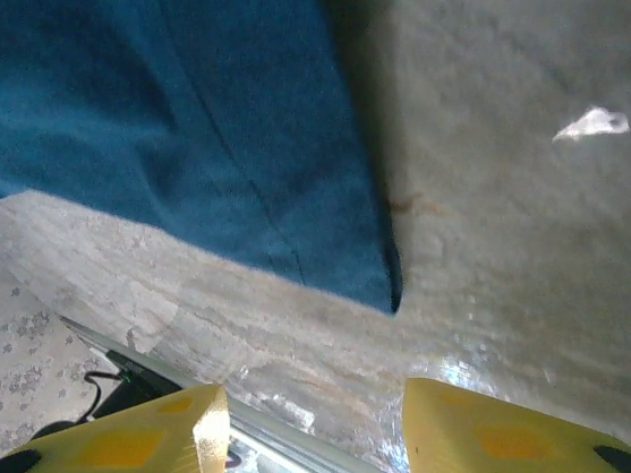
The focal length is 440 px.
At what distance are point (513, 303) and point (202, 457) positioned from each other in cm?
5.9

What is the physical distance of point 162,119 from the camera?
0.273 ft

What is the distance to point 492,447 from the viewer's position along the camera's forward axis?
0.218 ft

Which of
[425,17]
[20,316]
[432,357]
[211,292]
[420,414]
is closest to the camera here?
[425,17]

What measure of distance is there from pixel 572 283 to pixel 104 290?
0.943 ft

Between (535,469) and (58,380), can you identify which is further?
(58,380)

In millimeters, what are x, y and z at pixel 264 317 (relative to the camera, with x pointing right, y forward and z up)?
(-17, 150, -27)

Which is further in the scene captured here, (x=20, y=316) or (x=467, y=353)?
(x=20, y=316)

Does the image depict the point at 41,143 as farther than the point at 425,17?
Yes

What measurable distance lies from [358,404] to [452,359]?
6.7 centimetres

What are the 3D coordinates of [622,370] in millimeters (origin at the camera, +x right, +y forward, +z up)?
(50, 71, -22)

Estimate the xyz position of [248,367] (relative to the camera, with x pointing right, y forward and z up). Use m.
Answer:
(-0.032, 0.211, -0.062)

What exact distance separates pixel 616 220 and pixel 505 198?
0.043 ft

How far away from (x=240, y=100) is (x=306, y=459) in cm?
24.6

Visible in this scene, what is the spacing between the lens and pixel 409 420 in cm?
8.9

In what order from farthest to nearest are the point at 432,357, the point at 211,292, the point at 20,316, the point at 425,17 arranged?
1. the point at 20,316
2. the point at 211,292
3. the point at 432,357
4. the point at 425,17

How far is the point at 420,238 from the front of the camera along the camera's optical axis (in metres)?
0.077

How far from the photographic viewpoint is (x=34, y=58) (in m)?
0.087

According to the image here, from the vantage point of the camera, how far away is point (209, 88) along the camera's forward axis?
0.237 ft

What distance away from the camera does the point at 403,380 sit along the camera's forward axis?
121 millimetres

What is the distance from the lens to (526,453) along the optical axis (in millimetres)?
64

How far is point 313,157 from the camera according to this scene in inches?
2.84

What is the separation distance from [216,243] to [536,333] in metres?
0.070
